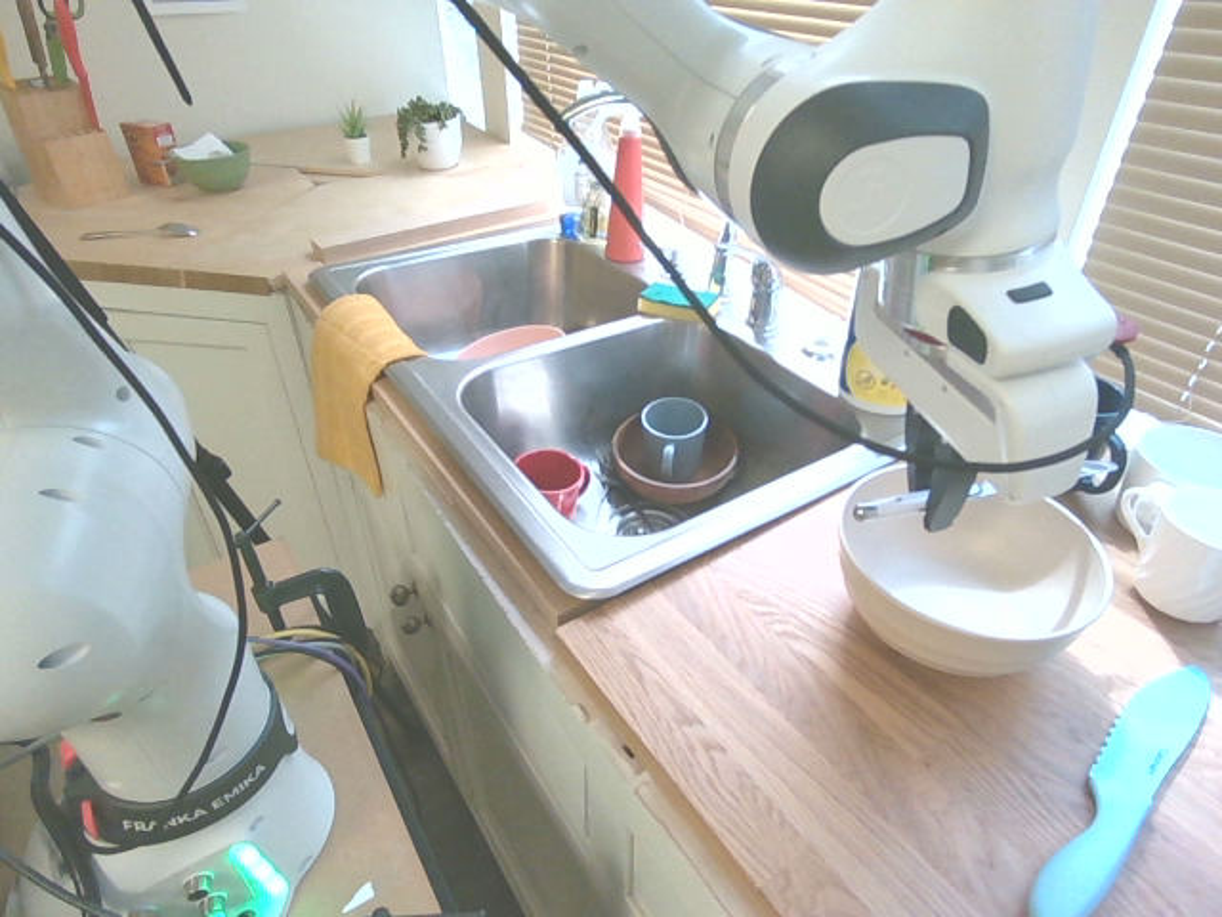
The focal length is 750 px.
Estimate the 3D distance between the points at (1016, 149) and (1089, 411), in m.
0.133
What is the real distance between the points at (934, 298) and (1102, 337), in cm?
7.9
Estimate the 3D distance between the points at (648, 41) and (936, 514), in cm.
35.1
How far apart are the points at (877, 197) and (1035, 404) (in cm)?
13.4
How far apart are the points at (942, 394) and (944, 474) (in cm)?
6.4
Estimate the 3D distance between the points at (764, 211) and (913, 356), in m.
0.186
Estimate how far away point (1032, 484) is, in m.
0.391
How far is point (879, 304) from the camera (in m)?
0.506
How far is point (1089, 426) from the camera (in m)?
0.378
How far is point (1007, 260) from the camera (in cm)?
37.6
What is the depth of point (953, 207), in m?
0.339
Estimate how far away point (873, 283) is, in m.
0.500
